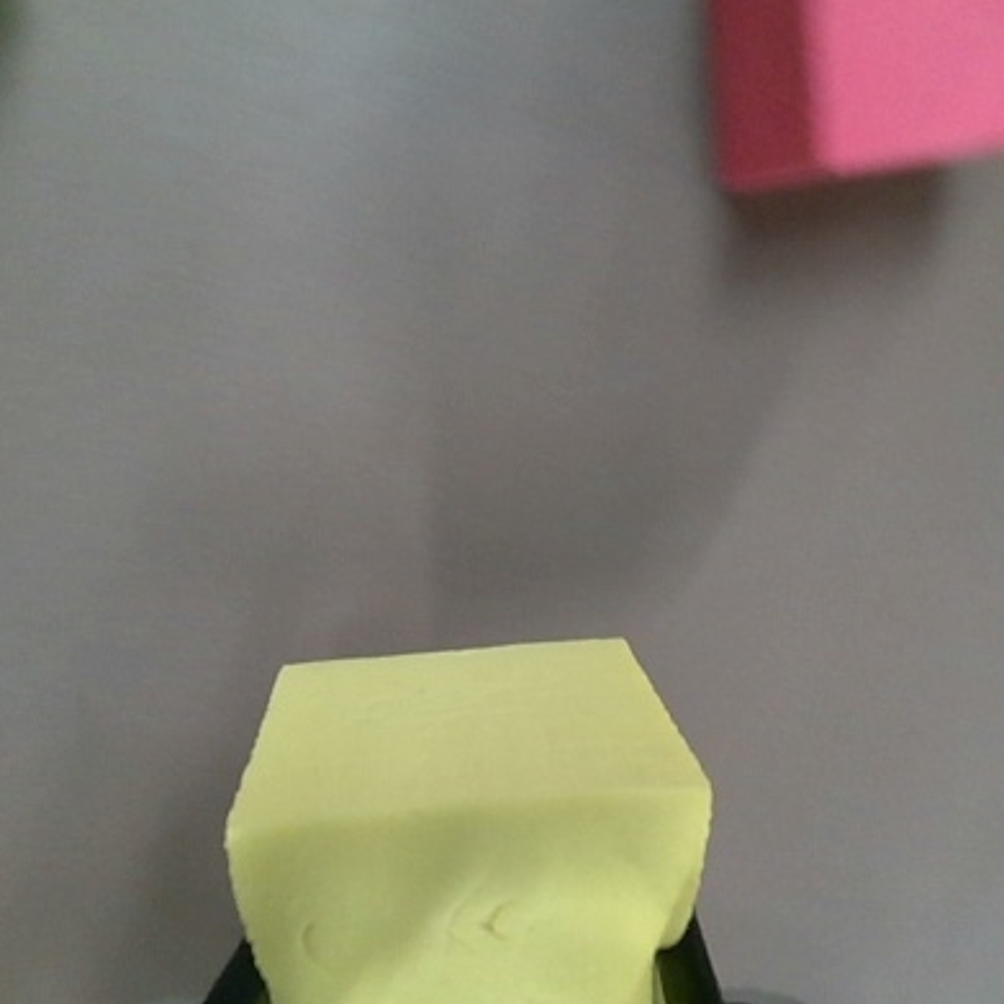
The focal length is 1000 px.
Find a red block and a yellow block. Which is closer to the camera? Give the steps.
Red block: pixel (858, 62), depth: about 18.5 cm
Yellow block: pixel (471, 828), depth: about 12.6 cm
Compare the depths: 12.6 < 18.5
Closer: yellow block
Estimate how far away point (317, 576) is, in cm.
25.3
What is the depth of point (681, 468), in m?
0.263
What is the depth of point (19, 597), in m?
0.241
